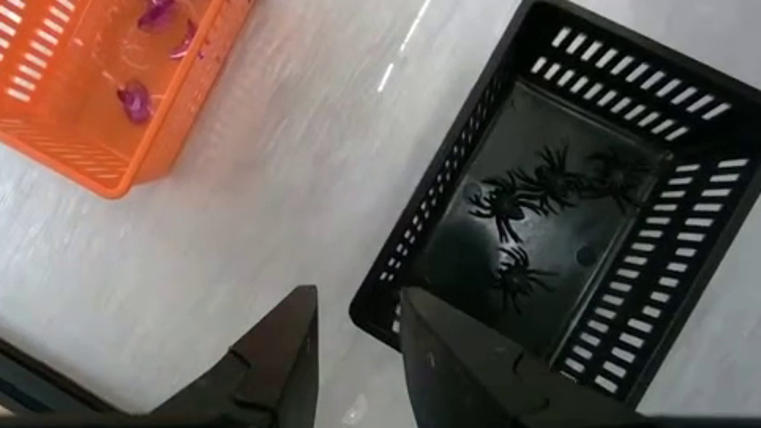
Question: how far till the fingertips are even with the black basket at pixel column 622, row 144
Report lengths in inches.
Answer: That'd be 5.8 in.

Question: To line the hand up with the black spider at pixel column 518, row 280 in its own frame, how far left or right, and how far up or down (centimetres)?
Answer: Go 8.9 cm right and 5.7 cm down.

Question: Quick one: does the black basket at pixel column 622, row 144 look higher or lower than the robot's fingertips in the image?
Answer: The black basket at pixel column 622, row 144 is higher in the image.

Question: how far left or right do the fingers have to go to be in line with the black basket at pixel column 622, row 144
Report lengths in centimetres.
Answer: About 13.8 cm right.

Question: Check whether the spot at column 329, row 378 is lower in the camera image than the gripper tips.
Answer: Yes.

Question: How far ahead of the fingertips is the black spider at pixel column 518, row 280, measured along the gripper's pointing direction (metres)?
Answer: The black spider at pixel column 518, row 280 is 0.127 m ahead.

